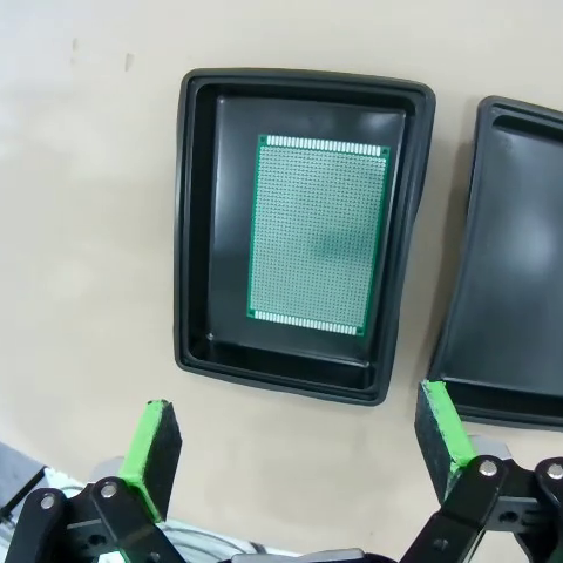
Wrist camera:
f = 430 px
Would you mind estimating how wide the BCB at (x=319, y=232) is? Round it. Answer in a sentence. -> The breadth of the BCB at (x=319, y=232) is about 8 centimetres.
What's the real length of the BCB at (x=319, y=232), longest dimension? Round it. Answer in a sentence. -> Taking its longest dimension, the BCB at (x=319, y=232) measures about 12 centimetres.
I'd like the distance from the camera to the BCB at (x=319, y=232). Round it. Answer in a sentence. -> Looking through the camera, the BCB at (x=319, y=232) is about 26 centimetres away.
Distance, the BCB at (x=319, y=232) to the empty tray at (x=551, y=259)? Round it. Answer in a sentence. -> The actual distance between the BCB at (x=319, y=232) and the empty tray at (x=551, y=259) is close to 15 centimetres.
